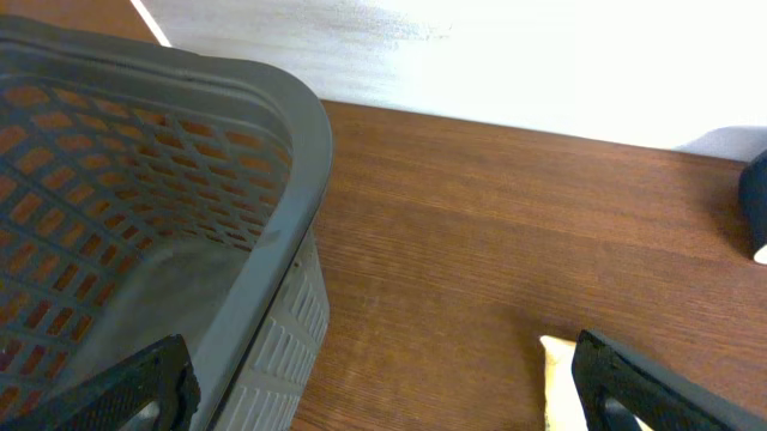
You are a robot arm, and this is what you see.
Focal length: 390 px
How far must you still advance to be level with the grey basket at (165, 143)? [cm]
22.8 cm.
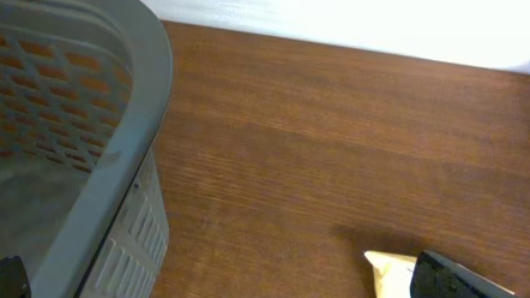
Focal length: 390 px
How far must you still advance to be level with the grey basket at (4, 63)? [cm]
21.2 cm.
